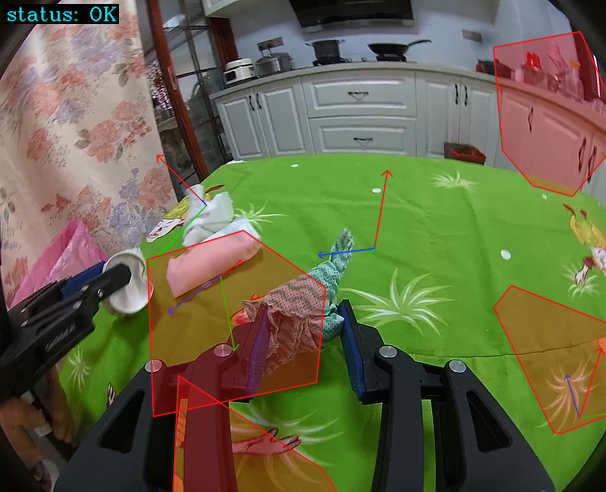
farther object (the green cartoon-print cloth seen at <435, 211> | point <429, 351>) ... the green cartoon-print cloth seen at <435, 211>
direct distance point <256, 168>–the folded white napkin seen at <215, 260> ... 23.2 cm
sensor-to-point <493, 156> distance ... 108.4 cm
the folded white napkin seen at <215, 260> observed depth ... 19.2 cm
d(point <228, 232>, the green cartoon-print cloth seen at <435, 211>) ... 20.3 cm
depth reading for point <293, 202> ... 26.8 cm
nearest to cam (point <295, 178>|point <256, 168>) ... point <295, 178>
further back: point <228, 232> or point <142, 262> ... point <228, 232>
